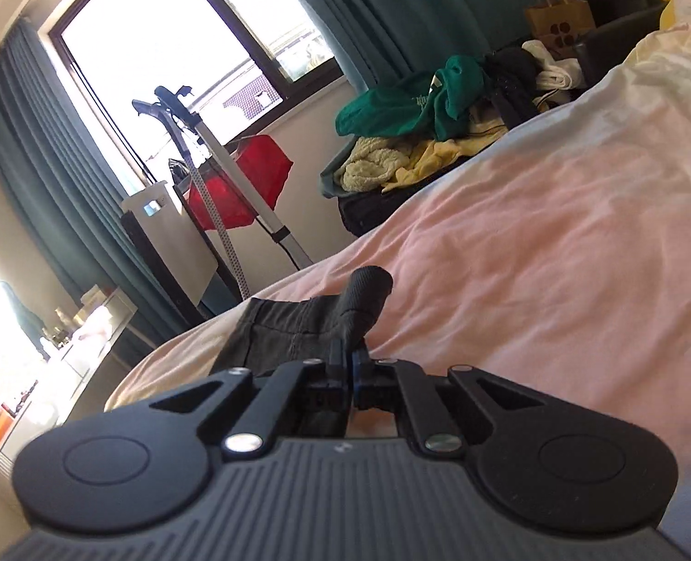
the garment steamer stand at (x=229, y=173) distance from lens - 34 inches.
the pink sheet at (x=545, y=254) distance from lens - 9 inches.
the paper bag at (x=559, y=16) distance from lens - 33 inches.
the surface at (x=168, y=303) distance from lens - 65 inches.
